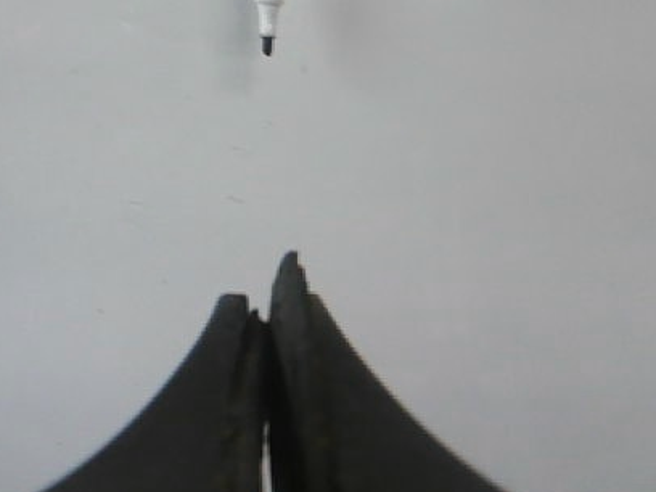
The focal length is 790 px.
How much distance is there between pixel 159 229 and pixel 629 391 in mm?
259

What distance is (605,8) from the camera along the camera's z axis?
0.37 meters

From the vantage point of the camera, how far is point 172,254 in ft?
1.23

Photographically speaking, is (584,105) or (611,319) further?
(611,319)

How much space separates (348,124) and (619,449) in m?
0.23

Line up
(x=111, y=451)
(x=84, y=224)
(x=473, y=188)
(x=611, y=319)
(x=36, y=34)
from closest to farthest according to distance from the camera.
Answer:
1. (x=111, y=451)
2. (x=36, y=34)
3. (x=84, y=224)
4. (x=473, y=188)
5. (x=611, y=319)

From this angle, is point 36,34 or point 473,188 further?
point 473,188

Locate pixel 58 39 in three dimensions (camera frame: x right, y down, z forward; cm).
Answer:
(-11.9, -9.1, 33.7)

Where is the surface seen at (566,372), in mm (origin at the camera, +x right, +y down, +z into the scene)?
(122, 64, 427)

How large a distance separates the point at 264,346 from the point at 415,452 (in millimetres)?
42

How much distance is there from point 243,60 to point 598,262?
205 mm

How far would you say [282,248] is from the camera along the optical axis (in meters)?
0.38

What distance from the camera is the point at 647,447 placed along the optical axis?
449 mm

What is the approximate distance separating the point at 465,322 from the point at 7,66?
25.2 centimetres

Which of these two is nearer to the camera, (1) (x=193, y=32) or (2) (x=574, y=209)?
(1) (x=193, y=32)

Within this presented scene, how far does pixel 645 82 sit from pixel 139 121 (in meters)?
0.24

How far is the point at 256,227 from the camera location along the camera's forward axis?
1.237 ft

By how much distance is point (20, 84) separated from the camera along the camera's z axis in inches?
13.40

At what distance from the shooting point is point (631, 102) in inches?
15.28

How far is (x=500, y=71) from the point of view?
1.225 ft

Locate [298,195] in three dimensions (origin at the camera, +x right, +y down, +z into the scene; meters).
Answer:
(-0.014, -0.024, 0.375)

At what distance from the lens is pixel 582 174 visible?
1.296 ft

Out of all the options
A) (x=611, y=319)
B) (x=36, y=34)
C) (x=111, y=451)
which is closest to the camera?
(x=111, y=451)
